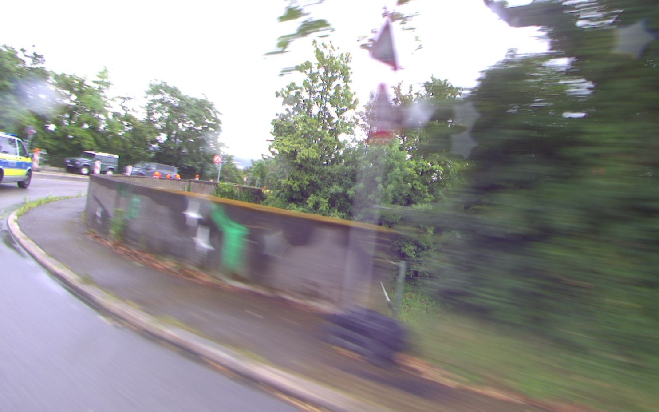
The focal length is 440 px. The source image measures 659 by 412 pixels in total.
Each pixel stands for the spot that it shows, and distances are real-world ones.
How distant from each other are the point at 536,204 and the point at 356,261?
212 cm

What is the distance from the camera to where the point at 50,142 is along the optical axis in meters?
40.0

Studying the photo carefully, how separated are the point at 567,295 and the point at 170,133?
47.9m

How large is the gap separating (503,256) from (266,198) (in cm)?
3084

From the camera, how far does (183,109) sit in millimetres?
47630

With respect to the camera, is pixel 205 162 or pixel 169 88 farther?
pixel 205 162

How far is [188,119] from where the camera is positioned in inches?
1846

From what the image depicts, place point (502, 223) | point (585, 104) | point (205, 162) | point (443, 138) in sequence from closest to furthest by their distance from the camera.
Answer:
point (502, 223)
point (585, 104)
point (443, 138)
point (205, 162)

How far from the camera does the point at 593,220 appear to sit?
13.8 ft

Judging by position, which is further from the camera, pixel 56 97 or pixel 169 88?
pixel 169 88

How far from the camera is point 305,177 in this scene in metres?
29.8

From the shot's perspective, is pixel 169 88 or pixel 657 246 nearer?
pixel 657 246

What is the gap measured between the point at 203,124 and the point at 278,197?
1707 centimetres

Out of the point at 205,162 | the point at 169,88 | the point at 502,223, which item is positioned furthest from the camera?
the point at 205,162

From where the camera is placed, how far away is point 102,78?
137ft

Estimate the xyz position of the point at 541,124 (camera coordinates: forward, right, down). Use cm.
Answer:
(461, 233, -86)

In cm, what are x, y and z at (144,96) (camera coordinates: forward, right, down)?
(5087, -2047, -1184)

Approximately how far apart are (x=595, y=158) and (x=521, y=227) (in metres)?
1.13

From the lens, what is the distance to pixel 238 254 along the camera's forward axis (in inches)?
241

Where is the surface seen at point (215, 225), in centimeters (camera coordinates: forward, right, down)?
(635, -159, 26)

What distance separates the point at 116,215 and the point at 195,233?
2.42m

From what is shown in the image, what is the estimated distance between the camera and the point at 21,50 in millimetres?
38047

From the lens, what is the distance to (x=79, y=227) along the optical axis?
32.9ft
